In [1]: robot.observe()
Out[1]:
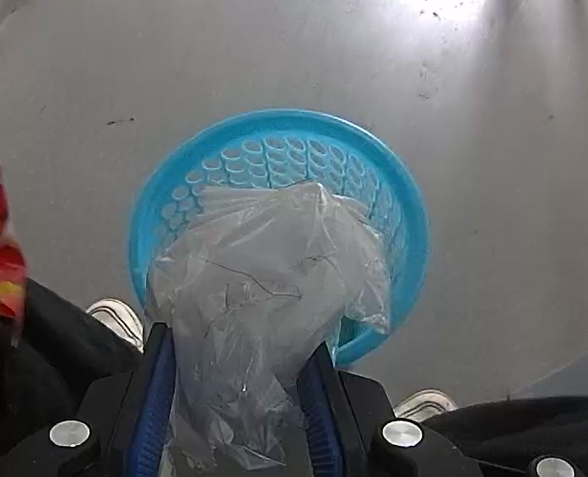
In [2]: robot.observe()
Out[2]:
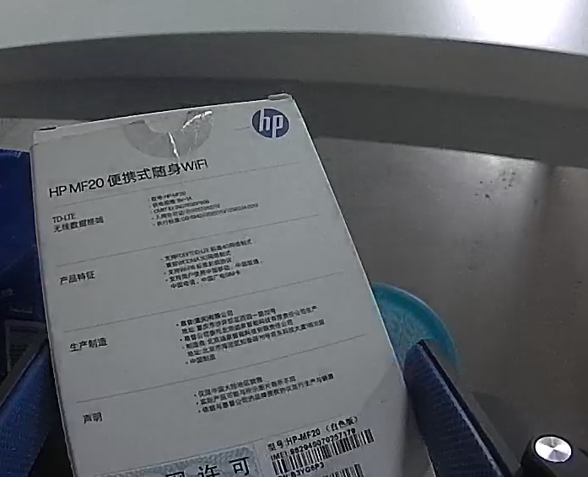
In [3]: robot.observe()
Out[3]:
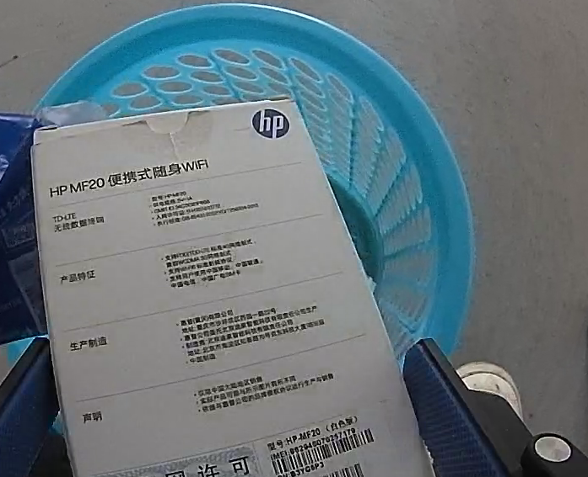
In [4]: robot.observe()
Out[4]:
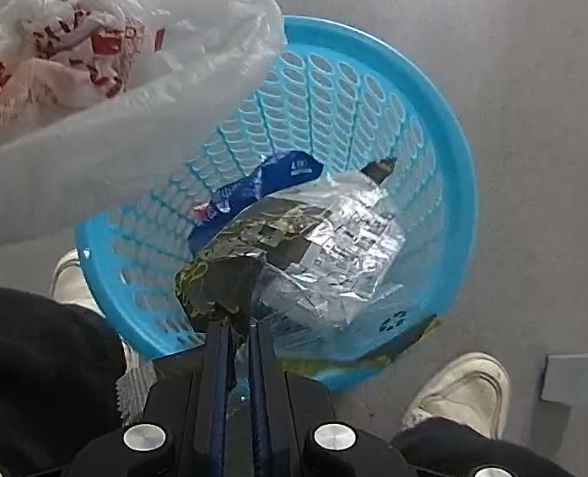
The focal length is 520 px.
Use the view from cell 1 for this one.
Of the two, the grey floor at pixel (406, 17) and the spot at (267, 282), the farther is the grey floor at pixel (406, 17).
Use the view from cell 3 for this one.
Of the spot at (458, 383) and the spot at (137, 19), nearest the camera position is the spot at (458, 383).
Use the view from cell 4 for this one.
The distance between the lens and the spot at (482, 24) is 618 mm.
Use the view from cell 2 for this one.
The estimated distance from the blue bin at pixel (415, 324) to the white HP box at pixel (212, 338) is 606 mm.
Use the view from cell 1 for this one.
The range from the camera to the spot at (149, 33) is 943 mm.
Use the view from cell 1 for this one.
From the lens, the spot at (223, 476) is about 589 mm away.
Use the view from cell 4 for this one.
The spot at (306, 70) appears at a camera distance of 397 mm.
